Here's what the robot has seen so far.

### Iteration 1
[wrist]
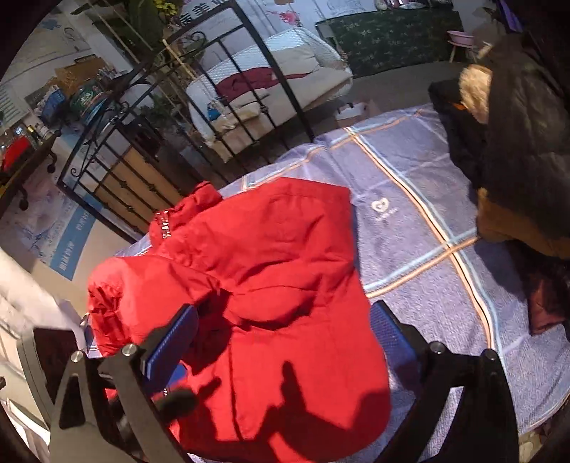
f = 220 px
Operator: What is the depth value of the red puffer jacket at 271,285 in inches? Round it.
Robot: 9 in or so.
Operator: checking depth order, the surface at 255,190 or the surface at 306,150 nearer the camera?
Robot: The surface at 255,190 is closer.
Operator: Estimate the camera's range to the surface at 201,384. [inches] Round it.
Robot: Depth: 9 in.
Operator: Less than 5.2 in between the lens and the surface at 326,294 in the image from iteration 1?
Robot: No

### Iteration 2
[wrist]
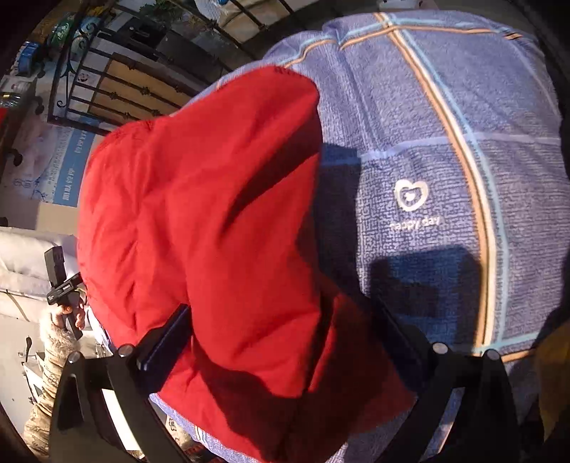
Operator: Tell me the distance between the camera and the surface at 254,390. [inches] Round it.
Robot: Maybe 3 in.
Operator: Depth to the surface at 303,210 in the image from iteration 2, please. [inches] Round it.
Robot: Maybe 3 in.
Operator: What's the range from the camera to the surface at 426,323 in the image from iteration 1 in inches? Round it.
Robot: About 8 in.
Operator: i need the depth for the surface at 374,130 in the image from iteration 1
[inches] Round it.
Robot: I'd estimate 16 in.
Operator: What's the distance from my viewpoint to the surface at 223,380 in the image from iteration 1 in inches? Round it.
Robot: Looks like 8 in.
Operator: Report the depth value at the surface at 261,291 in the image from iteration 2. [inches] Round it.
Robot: Depth: 3 in.
